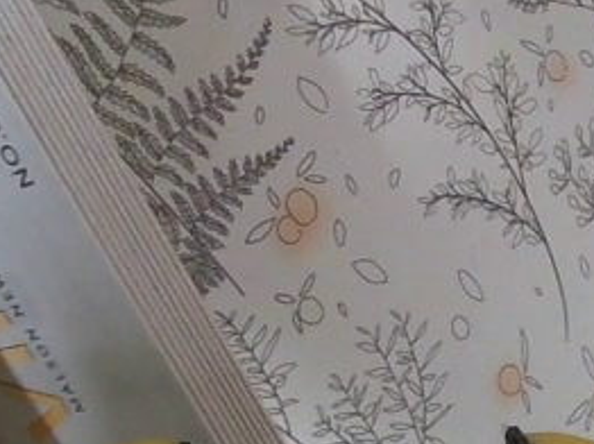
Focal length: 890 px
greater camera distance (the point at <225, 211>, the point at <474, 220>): The point at <474, 220>
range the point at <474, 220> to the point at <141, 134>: 94 millimetres
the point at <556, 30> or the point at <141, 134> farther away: The point at <556, 30>
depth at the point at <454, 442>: 230 millimetres
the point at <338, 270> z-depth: 213 millimetres
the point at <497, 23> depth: 239 millimetres
